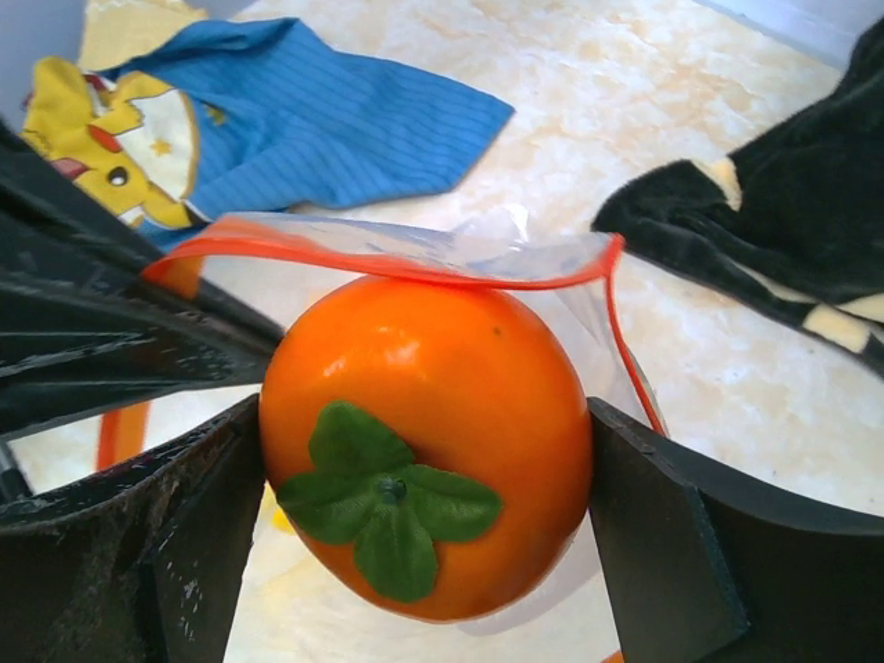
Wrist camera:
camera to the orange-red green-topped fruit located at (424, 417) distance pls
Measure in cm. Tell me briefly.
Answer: 11 centimeters, roughly.
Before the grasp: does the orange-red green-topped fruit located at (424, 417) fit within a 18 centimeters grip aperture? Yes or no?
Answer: yes
